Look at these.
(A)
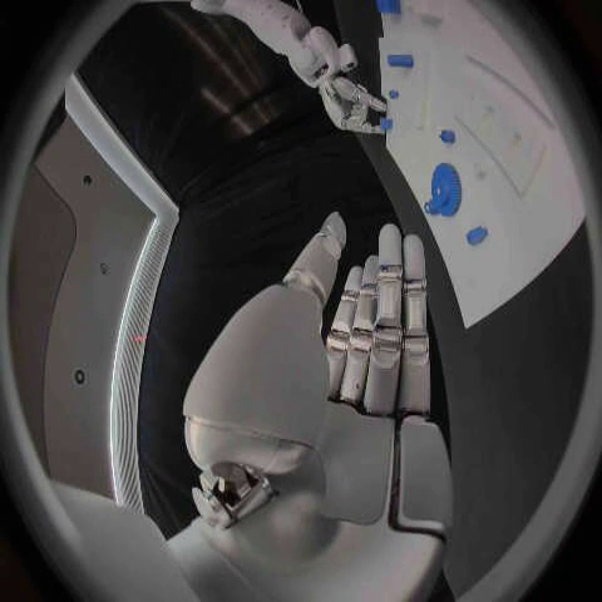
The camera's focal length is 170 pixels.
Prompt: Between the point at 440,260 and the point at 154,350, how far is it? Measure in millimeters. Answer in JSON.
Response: {"value_mm": 1495}

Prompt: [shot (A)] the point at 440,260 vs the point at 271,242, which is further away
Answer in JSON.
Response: {"value": "point at 271,242"}

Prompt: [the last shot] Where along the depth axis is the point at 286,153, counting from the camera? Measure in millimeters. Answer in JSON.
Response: {"value_mm": 1095}

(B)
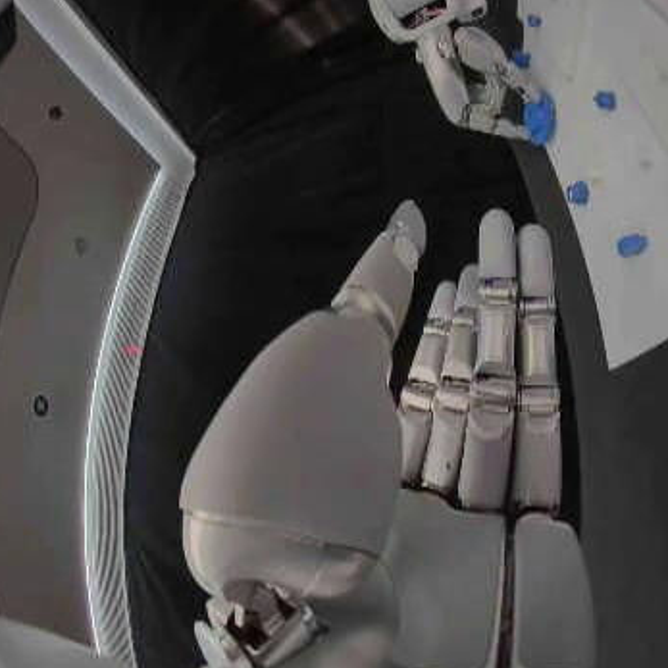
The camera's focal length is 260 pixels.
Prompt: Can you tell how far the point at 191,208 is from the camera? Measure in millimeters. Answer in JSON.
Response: {"value_mm": 1422}

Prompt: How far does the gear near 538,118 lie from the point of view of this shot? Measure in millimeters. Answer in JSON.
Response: {"value_mm": 214}

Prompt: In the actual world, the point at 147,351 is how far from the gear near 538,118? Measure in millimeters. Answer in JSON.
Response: {"value_mm": 1624}

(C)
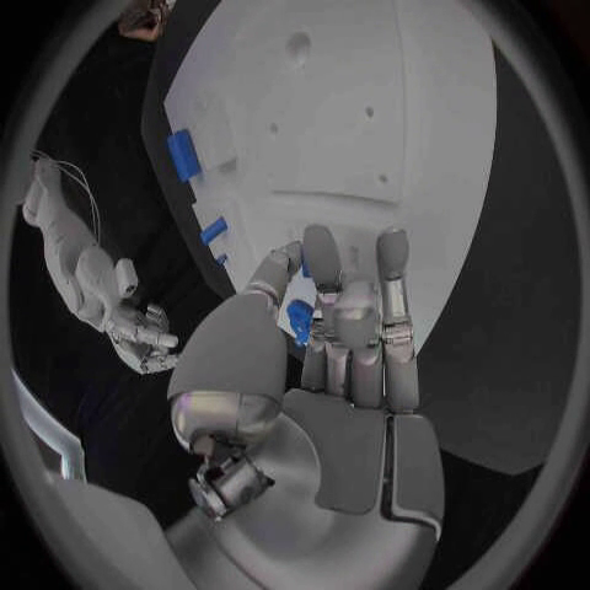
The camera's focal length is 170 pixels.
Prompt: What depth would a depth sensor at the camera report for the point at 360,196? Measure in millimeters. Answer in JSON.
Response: {"value_mm": 99}

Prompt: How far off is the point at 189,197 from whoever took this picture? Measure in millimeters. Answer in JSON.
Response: {"value_mm": 272}

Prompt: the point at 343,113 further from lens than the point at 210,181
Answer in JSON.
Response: {"value": false}

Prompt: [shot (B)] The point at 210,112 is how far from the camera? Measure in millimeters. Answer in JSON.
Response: {"value_mm": 1430}

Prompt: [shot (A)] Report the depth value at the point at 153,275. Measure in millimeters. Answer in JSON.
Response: {"value_mm": 1166}

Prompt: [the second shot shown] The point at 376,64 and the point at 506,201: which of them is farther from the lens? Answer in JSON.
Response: {"value": "point at 376,64"}

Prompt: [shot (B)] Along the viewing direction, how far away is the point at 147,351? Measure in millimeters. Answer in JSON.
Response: {"value_mm": 1227}

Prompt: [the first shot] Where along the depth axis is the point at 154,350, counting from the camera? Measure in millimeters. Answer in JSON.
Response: {"value_mm": 931}

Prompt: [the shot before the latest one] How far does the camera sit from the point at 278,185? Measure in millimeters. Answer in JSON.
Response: {"value_mm": 1062}

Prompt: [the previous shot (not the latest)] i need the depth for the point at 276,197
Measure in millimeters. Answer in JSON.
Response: {"value_mm": 1045}

